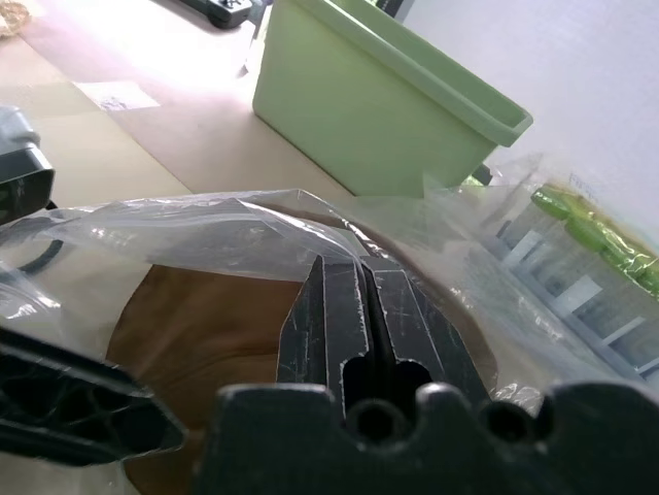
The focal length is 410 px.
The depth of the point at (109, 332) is 162 mm.
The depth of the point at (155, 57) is 404 mm.
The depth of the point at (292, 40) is 358 mm.
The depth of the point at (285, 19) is 348 mm.
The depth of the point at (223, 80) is 437 mm.
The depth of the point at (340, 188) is 380 mm.
